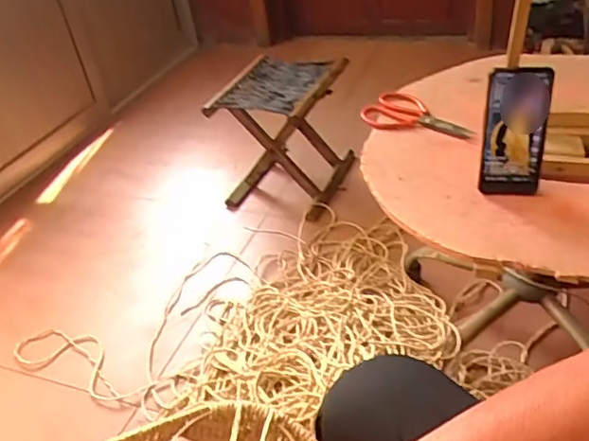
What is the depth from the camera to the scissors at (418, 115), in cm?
90.0
